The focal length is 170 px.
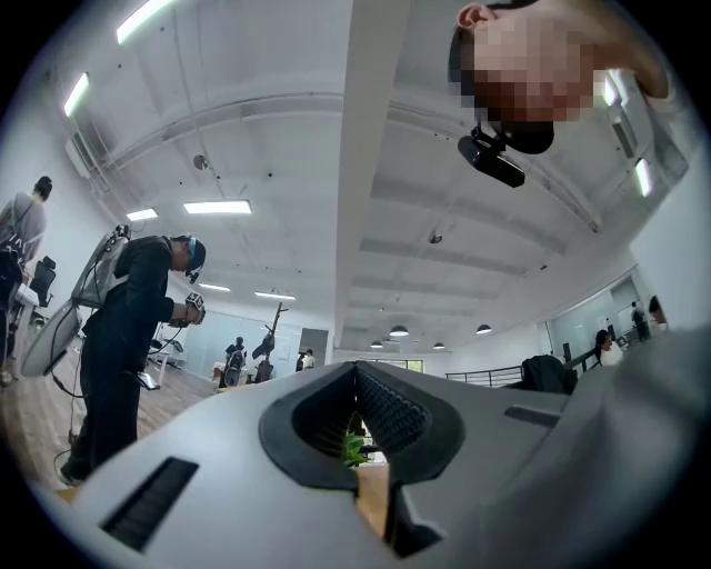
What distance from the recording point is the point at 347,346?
715.7 centimetres

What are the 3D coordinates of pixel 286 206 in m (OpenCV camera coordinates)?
(-1.236, -1.359, 2.718)

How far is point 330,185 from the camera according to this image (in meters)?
2.366

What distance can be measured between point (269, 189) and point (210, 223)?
198.8 cm

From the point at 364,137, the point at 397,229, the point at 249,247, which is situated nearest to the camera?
the point at 364,137

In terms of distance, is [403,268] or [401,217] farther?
[403,268]

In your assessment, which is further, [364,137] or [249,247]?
[249,247]

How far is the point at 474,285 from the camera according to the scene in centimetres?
458.0

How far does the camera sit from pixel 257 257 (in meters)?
4.105

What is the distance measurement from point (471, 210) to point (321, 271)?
12.392ft

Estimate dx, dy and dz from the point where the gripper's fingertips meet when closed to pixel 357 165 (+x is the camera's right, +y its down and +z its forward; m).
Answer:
(0.002, -0.728, 0.739)

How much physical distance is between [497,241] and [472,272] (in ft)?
4.091

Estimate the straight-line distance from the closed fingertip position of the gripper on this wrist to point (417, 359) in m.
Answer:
8.328

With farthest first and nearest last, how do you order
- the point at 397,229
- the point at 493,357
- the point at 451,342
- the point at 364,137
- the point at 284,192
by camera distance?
the point at 451,342 > the point at 493,357 > the point at 397,229 > the point at 284,192 > the point at 364,137

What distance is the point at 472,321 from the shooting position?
6.072 meters

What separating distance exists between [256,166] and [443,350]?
9.561 m

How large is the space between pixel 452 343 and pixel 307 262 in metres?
7.670

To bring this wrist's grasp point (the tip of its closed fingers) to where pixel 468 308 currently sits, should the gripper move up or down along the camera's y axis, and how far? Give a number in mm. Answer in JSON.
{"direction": "down", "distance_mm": 969}

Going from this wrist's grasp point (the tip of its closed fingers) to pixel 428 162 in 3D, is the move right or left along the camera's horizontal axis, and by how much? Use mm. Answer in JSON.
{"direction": "right", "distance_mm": 985}

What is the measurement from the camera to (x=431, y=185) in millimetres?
2183

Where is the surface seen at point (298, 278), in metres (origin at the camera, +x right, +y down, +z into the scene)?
(-1.743, -0.116, 4.962)

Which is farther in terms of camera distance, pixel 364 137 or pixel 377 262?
pixel 377 262

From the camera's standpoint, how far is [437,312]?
19.018 feet

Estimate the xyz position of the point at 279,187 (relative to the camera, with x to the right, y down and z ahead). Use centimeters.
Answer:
(-123.4, -154.6, 237.8)

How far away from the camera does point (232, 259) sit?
13.913 ft

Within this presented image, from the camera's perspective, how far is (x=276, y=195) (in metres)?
2.510

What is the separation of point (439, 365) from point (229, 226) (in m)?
9.414
